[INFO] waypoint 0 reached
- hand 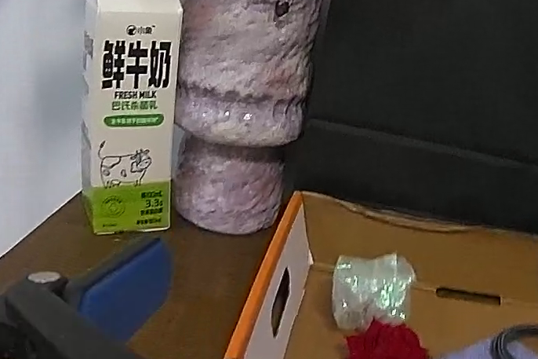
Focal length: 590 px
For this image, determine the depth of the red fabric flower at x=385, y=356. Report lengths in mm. 361 mm
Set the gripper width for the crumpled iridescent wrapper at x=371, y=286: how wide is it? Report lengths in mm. 56 mm
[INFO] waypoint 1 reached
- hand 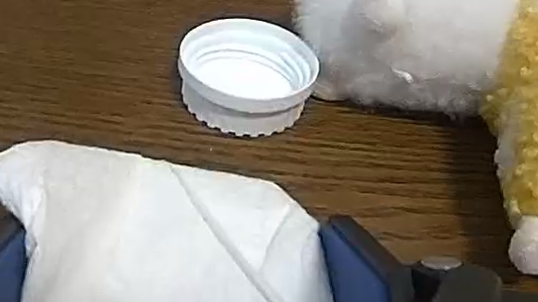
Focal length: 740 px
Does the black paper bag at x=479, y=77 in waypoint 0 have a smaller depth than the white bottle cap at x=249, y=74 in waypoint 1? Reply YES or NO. NO
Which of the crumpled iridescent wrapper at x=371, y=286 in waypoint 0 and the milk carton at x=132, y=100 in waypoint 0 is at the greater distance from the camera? The milk carton
